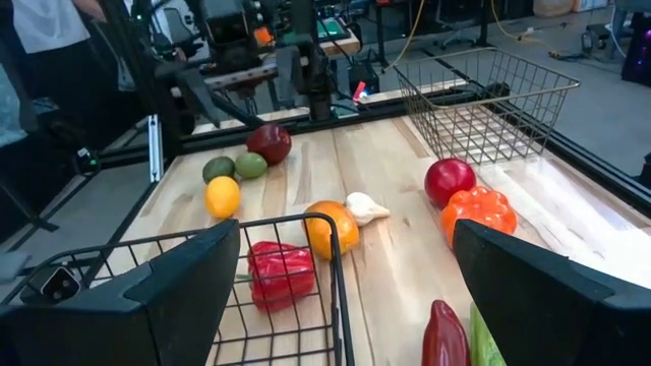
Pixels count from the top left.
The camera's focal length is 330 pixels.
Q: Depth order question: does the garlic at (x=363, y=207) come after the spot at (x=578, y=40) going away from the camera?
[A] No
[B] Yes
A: A
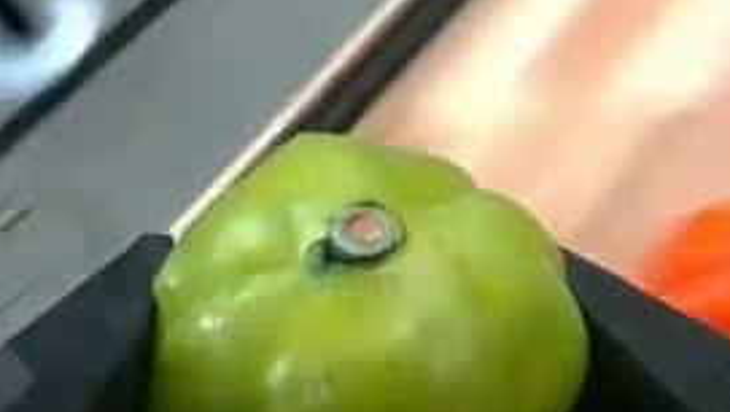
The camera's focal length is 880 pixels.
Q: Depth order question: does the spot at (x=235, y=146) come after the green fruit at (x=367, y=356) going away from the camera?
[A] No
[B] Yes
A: B
